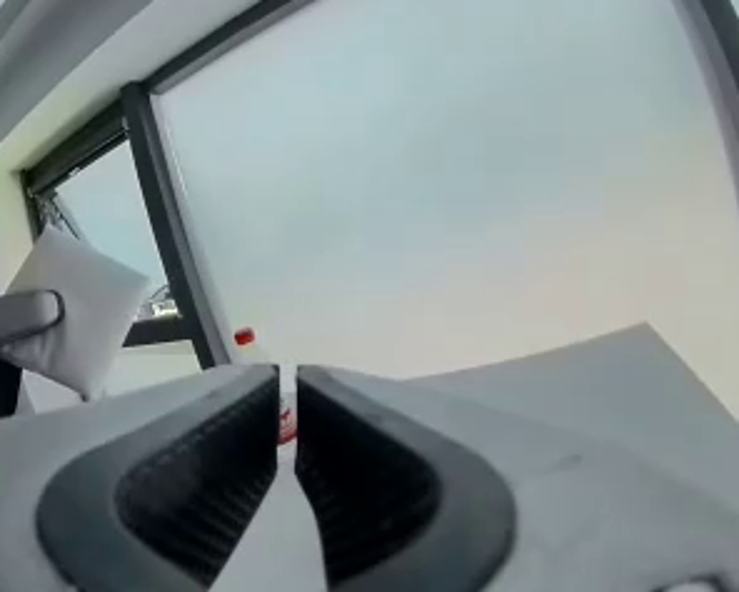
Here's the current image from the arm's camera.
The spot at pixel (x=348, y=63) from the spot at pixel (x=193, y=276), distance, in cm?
about 84.7 cm
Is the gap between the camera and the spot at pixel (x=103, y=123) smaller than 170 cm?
yes
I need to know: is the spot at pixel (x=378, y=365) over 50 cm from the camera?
yes
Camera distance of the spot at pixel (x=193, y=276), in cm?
about 118.5 cm
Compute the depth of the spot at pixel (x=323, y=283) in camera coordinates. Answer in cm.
about 115.1 cm
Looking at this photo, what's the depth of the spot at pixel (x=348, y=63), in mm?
about 915 mm
